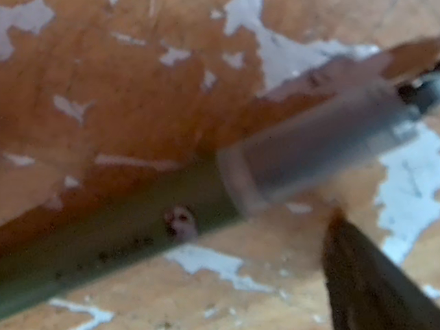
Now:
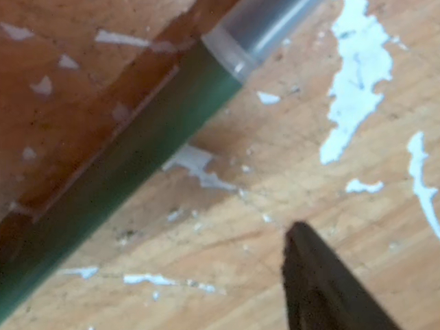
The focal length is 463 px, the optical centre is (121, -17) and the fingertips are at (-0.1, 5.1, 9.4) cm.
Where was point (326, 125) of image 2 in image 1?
[377, 233]
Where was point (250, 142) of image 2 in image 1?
[284, 249]
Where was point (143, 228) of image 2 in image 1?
[180, 322]
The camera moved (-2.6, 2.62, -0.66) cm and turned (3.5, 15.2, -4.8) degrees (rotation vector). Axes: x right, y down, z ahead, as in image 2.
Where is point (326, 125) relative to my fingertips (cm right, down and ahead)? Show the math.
Same point in image 1: (377, 233)
Lens distortion: small
Corrected for the turn = (377, 233) rotated by (-3.5, -15.2, 4.8) degrees = (219, 259)
Disparity in y = 259 - 125 = 134 px
Pixels from centre = 259 - (-17) = 276 px
Depth = (focal length * move down - pixels from centre * move ahead) / disparity = (463 * 2.62 - 276 * (-0.66)) / 134 = (1213.06 - (-182.16)) / 134 = 1395.22 / 134 = 10.4 cm
Right of the camera ≈ 4.6 cm
Down from the camera ≈ 3.0 cm
Offset = (right, down, depth) - fingertips = (4.6, 3.0, 10.4) - (-0.1, 5.1, 9.4) = (4.7, -2.1, 1.0) cm
Between the fingers? no
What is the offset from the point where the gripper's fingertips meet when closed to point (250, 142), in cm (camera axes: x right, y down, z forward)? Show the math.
Same point in image 1: (284, 249)
Lens distortion: small
Corrected for the turn = (284, 249) rotated by (-3.5, -15.2, 4.8) degrees = (135, 281)
Disparity in y = 281 - 142 = 139 px
Pixels from centre = 281 - (-17) = 298 px
Depth = (focal length * move down - pixels from centre * move ahead) / disparity = (463 * 2.62 - 298 * (-0.66)) / 139 = (1213.06 - (-196.68)) / 139 = 1409.74 / 139 = 10.1 cm
Right of the camera ≈ 2.8 cm
Down from the camera ≈ 3.3 cm
Offset = (right, down, depth) - fingertips = (2.8, 3.3, 10.1) - (-0.1, 5.1, 9.4) = (2.9, -1.8, 0.7) cm
Between the fingers? maybe
